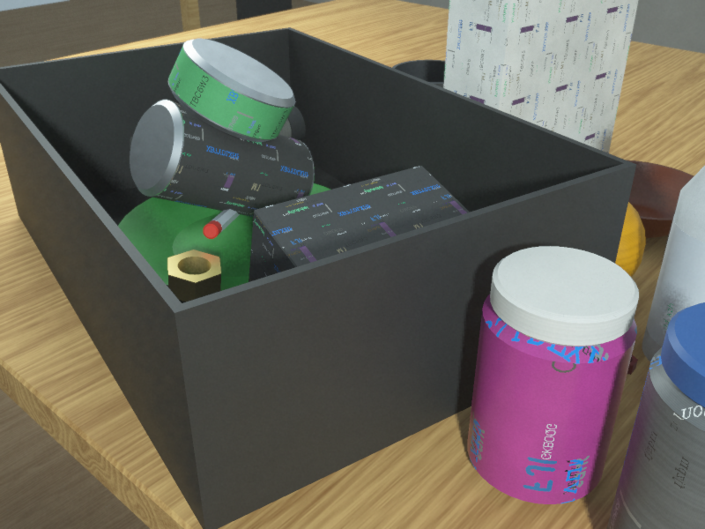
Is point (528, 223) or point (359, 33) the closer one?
point (528, 223)

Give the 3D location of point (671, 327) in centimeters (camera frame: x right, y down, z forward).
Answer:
(11.5, 2.3, 26.6)

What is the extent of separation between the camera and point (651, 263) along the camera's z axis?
0.541 metres

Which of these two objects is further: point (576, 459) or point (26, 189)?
point (26, 189)

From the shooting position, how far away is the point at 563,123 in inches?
23.71

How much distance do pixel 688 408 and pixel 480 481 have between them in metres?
0.131

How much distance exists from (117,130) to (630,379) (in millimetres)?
442

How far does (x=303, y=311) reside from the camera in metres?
0.305

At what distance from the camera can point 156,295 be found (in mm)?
286

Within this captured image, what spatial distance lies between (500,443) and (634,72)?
2.578 feet

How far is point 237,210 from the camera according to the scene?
535 mm

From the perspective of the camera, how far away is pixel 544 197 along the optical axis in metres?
0.361

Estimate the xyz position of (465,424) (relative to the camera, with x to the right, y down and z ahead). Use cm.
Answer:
(6.0, 8.5, 39.3)

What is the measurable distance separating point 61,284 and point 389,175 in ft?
0.776

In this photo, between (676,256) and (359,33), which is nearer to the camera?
(676,256)

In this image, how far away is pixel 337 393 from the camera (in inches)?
13.34

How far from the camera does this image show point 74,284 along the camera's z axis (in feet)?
1.485
